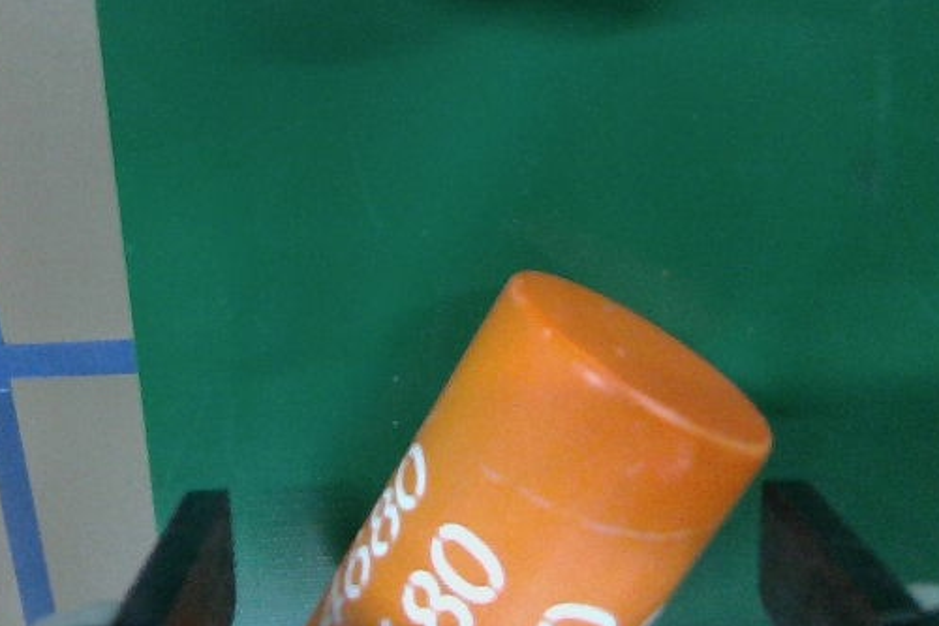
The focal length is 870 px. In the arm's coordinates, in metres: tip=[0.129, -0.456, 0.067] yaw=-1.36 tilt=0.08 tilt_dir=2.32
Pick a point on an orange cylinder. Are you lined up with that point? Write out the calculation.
Orange cylinder: pixel (583, 455)
Where the gripper would land: (490, 506)
Offset right in the image ≈ 0.013 m
Offset up in the image ≈ 0.030 m
Image right, in the arm's axes = (cos(yaw), sin(yaw)) = (cos(-1.36), sin(-1.36)) = (0.209, -0.978)
Image up, in the arm's axes = (-sin(yaw), cos(yaw)) = (0.978, 0.209)
Move = offset right × image right + offset up × image up = 0.013 × (0.209, -0.978) + 0.030 × (0.978, 0.209) = (0.032, -0.006) m
New position = tip + move = (0.129, -0.456) + (0.032, -0.006) = (0.161, -0.462) m
Length of the move = √(0.032² + (-0.006)²) = 0.033 m
Lined up (within 0.02 m)? 0.033 ≥ 0.02, so no
